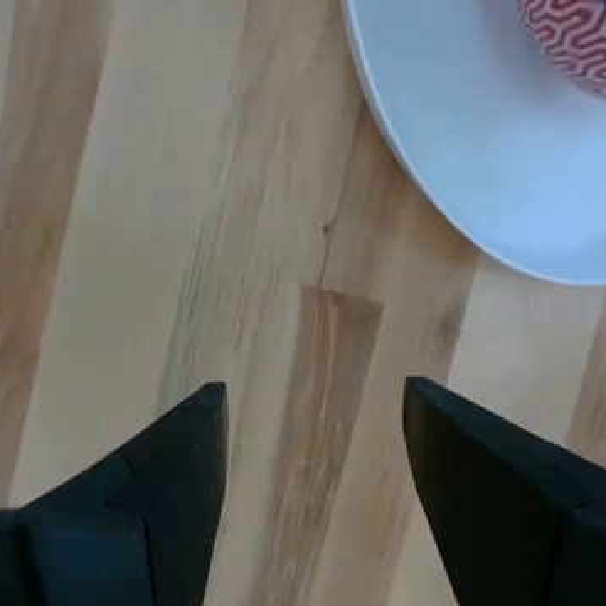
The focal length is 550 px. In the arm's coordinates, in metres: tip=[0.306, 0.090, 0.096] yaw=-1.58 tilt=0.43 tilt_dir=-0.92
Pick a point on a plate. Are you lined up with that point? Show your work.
Plate: at (581, 182)
Going straight down, the gripper lands at: (198, 337)
Gap right in the picture ≈ 0.188 m
Gap up in the picture ≈ 0.066 m
Picture right, in the arm's axes = (cos(yaw), sin(yaw)) = (cos(-1.58), sin(-1.58)) = (-0.009, -1.000)
Picture up, in the arm's axes = (-sin(yaw), cos(yaw)) = (1.000, -0.009)
Move = gap right × picture right + gap up × picture up = 0.188 × (-0.009, -1.000) + 0.066 × (1.000, -0.009) = (0.064, -0.189) m
Goal = tip + move = (0.306, 0.090) + (0.064, -0.189) = (0.370, -0.099) m
Length of the move = √(0.064² + (-0.189)²) = 0.200 m
Lined up (within 0.02 m)? 0.200 ≥ 0.02, so no
